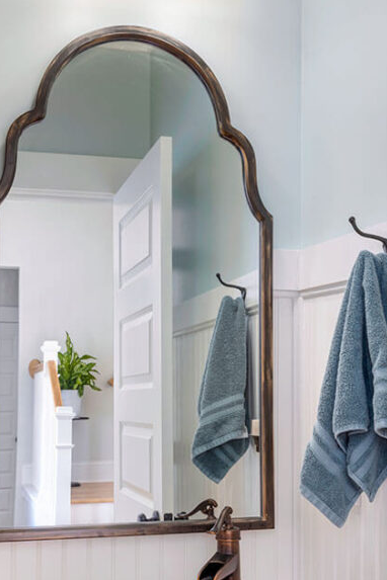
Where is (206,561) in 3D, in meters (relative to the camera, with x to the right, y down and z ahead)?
(0.03, 0.61, 1.65)

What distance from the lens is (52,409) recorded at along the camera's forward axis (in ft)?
5.07

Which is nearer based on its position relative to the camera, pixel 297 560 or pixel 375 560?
pixel 375 560

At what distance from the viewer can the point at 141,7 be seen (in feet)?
5.67

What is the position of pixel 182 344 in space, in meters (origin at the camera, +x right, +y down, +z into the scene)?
(-0.02, 0.12, 1.63)

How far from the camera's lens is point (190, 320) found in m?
1.65

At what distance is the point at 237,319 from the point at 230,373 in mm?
121

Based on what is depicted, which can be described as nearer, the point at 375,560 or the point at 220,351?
the point at 375,560

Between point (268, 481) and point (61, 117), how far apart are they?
908 millimetres

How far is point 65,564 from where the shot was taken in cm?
156

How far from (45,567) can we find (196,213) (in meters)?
0.82

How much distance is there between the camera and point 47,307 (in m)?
1.57

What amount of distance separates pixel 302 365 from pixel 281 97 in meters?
0.62

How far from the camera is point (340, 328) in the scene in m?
1.41

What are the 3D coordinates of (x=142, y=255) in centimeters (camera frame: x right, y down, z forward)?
(-11, -7, 162)

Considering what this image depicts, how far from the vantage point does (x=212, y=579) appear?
4.59 feet

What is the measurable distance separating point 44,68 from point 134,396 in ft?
2.38

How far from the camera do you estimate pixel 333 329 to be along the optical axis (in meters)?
1.60

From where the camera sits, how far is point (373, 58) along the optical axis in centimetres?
153

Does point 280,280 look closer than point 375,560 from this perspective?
No

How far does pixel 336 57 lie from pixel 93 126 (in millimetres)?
533
